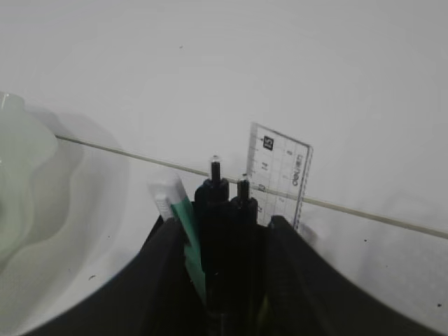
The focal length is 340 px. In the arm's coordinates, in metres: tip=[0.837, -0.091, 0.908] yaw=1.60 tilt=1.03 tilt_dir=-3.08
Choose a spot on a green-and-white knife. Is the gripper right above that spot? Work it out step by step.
Green-and-white knife: at (175, 206)
Going straight down, the gripper lands at: (226, 258)
Offset right in the image ≈ -0.020 m
Offset up in the image ≈ 0.019 m
Image right, in the arm's axes = (cos(yaw), sin(yaw)) = (cos(1.60), sin(1.60)) = (-0.029, 1.000)
Image up, in the arm's axes = (-sin(yaw), cos(yaw)) = (-1.000, -0.029)
Move = offset right · image right + offset up · image up = -0.020 · (-0.029, 1.000) + 0.019 · (-1.000, -0.029) = (-0.018, -0.021) m
New position = tip + move = (0.837, -0.091) + (-0.018, -0.021) = (0.819, -0.112) m
Distance to move = √((-0.018)² + (-0.021)²) = 0.028 m
Lined up (within 0.02 m)? 0.028 ≥ 0.02, so no
